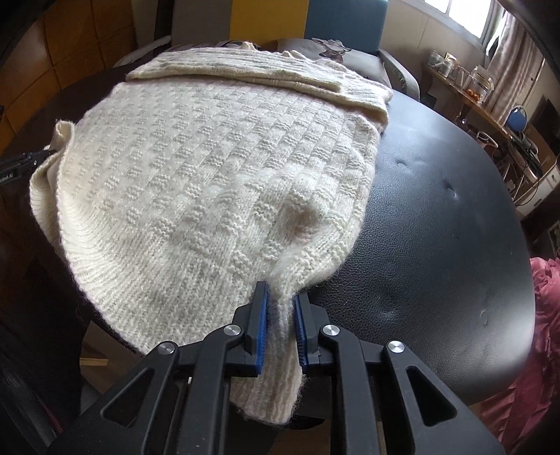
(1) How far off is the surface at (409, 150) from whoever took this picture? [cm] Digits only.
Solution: 22.9
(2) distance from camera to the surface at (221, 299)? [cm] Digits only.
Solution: 11.4
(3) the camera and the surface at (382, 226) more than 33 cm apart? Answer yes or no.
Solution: No
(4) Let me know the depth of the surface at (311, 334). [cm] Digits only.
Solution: 7.4
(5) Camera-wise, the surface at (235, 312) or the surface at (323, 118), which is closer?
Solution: surface at (235, 312)
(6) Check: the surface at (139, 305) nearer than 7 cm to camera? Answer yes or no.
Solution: No
